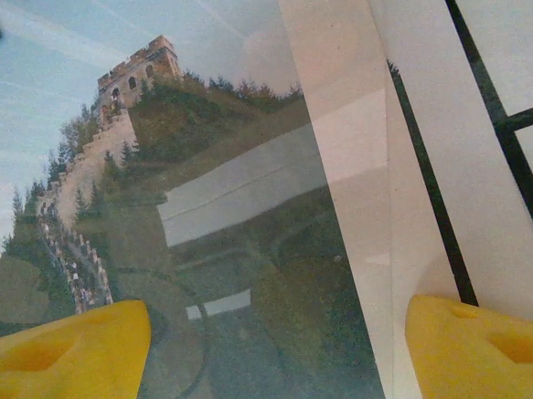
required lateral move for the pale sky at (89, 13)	Left.
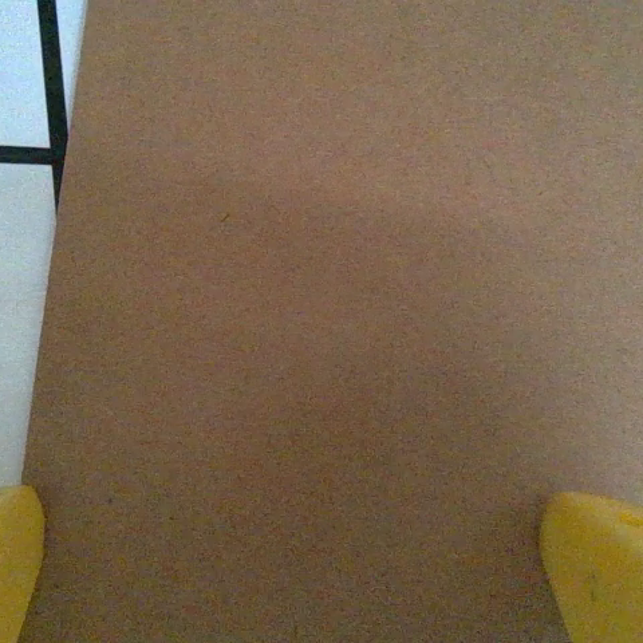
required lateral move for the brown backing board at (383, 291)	Right.
